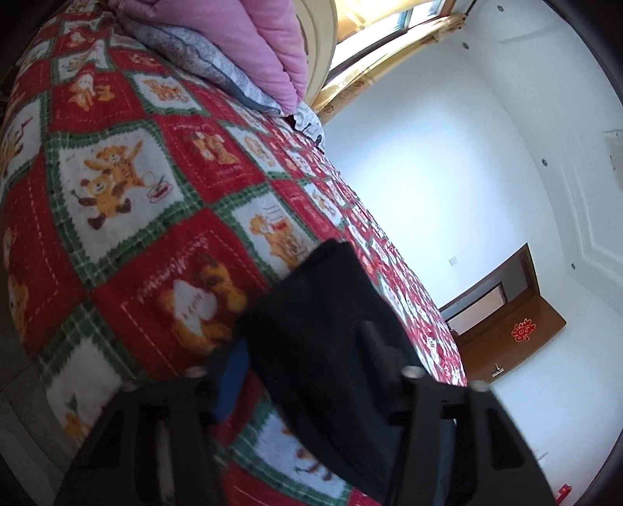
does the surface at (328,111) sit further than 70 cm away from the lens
Yes
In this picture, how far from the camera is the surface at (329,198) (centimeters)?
Estimated at 39.9 cm.
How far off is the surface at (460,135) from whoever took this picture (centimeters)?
I'd say 180.8 cm.
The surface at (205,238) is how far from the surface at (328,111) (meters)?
The distance is about 1.858 m.
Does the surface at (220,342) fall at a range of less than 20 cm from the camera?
Yes
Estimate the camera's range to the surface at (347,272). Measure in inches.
It's about 6.7 in away.
